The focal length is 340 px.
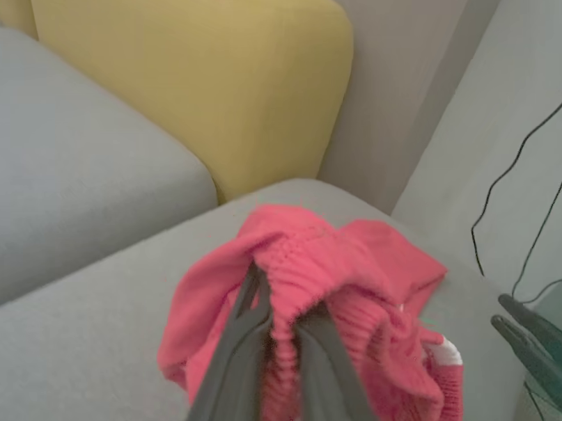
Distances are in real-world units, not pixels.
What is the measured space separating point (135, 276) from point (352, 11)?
761 mm

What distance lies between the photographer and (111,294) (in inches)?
15.26

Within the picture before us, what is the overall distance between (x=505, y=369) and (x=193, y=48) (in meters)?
0.803

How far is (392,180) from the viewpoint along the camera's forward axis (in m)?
0.924

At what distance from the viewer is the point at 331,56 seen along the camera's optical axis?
2.402ft

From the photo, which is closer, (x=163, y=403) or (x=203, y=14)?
(x=163, y=403)

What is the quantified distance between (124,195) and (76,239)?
0.109 m

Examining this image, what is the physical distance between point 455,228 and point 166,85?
88.6cm

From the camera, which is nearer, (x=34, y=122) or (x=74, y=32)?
(x=34, y=122)

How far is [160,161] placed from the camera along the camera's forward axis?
0.703 m

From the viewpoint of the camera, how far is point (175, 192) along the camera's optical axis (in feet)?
2.232

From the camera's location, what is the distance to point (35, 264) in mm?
500

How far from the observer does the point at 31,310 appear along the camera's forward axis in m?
0.355

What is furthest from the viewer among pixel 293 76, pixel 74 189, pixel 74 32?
pixel 74 32

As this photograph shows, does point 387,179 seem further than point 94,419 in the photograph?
Yes

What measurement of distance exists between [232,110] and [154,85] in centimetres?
27.0

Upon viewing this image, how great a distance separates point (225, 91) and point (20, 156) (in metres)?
0.390

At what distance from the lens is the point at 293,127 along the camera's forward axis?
751mm

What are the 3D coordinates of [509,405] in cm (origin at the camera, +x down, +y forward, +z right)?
(25.3, 41.5, 29.7)

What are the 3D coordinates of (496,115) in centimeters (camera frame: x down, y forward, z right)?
(-24.3, 87.7, 55.0)

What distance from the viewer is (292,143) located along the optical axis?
78.3 cm

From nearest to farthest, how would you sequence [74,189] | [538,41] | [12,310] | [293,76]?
[12,310], [74,189], [293,76], [538,41]

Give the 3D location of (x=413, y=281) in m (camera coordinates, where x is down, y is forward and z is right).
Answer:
(0.102, 0.483, 0.190)
